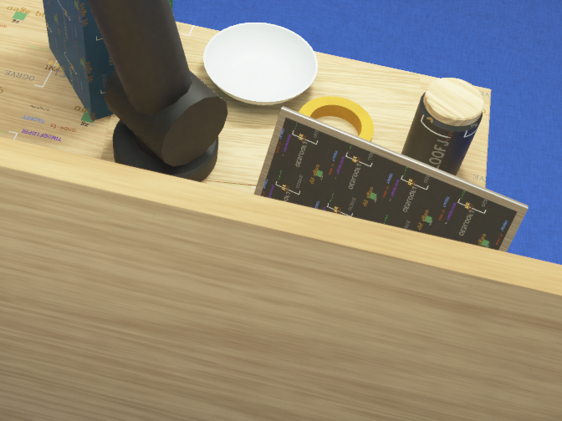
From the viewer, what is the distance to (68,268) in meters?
0.517

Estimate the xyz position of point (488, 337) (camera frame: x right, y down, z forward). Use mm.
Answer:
(121, 74, 481)

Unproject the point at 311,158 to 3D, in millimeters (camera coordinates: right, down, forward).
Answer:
(36, -62, 973)

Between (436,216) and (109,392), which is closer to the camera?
(109,392)

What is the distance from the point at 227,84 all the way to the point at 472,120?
0.367 meters

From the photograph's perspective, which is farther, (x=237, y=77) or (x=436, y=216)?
(x=237, y=77)

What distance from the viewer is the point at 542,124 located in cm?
224.9

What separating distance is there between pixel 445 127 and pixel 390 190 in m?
0.156

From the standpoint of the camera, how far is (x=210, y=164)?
1094 mm

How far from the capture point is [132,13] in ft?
2.738

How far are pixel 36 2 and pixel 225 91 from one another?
373 mm

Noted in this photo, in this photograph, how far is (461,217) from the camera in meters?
0.940

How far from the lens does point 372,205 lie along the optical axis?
969 mm

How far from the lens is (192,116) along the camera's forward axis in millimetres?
1002

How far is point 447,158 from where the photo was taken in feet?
3.609

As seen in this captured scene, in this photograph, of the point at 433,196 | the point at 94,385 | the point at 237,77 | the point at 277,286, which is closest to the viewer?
the point at 277,286

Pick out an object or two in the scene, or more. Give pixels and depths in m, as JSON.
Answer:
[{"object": "bowl", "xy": [260, 63], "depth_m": 1.252}, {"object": "jar", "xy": [445, 124], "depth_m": 1.057}]

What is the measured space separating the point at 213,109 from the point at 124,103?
0.371ft
